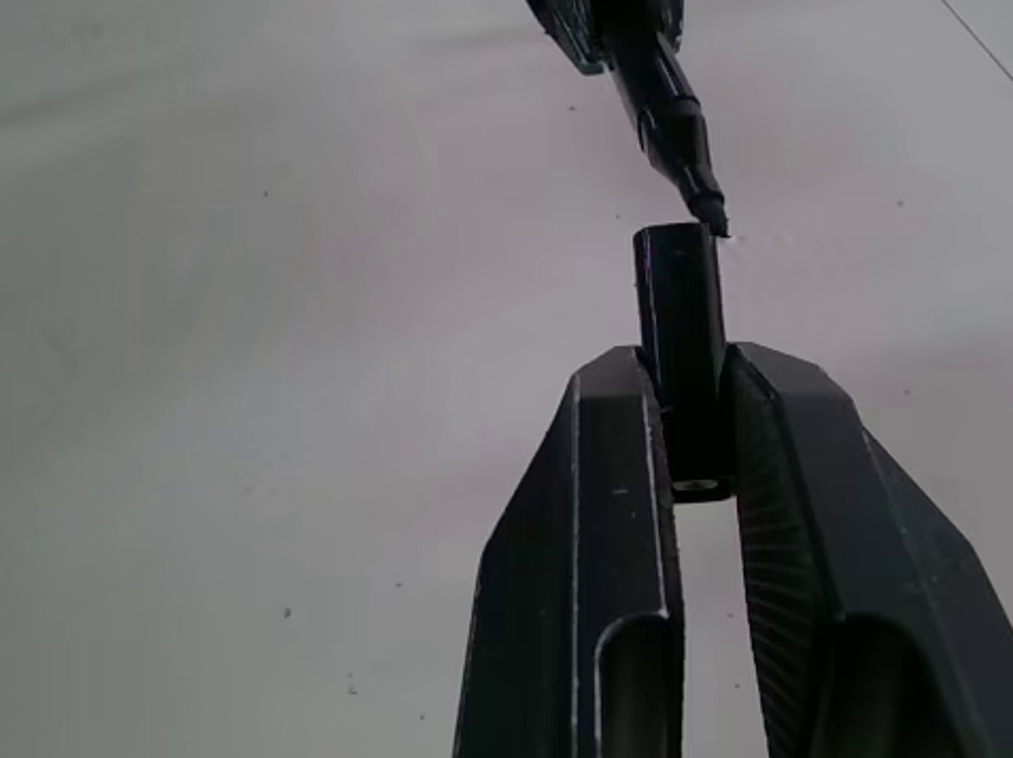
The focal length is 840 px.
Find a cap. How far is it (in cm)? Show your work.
Pixel: (680, 304)
Opposite edges: (673, 223), (696, 498)
Span in the image = √((696 − 673)² + (498 − 223)²) = 276 px
Physical span ≈ 3.5 cm
Distance = focal length × physical span ÷ span in the image = 840 × 3.5 ÷ 276 = 10.7 cm
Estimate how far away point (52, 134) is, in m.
0.247
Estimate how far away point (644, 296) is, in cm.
10.3
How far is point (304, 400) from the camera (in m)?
0.203
